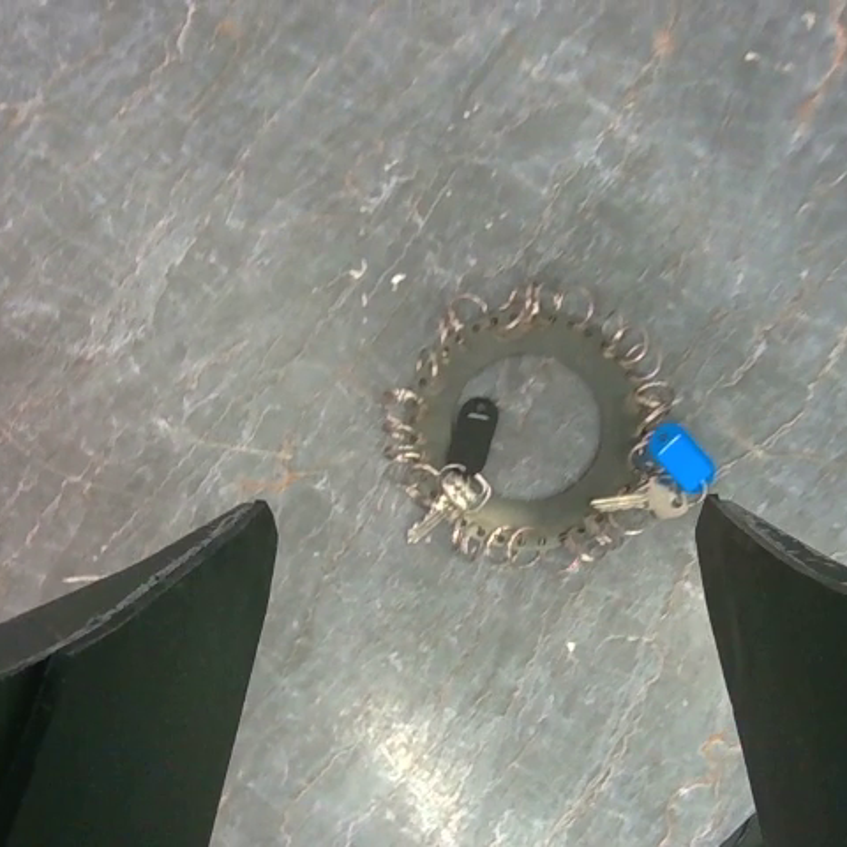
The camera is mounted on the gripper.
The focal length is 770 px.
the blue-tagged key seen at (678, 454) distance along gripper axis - 7in
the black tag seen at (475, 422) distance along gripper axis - 8in
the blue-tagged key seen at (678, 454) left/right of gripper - right
